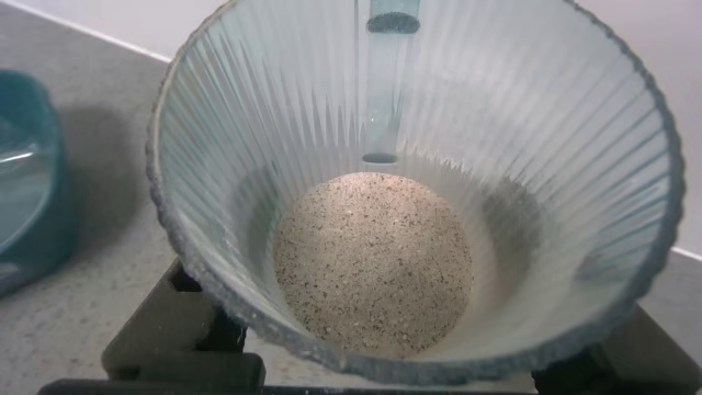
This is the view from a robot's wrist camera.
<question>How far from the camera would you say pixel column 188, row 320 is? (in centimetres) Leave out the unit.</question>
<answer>7.4</answer>
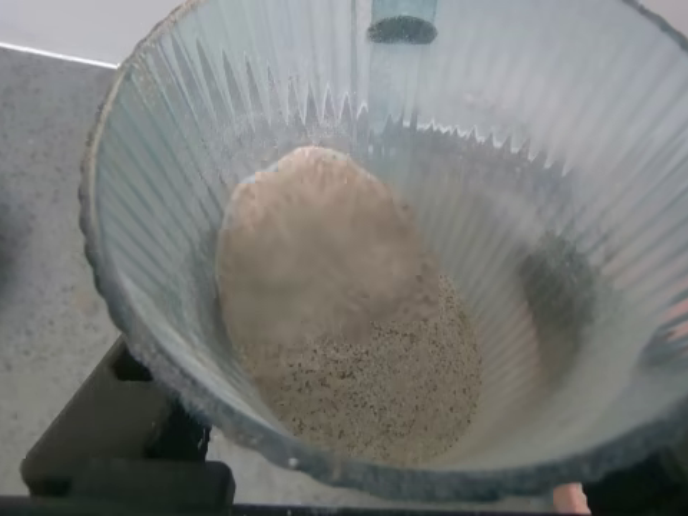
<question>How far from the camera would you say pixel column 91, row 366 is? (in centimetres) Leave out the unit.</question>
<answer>27.4</answer>
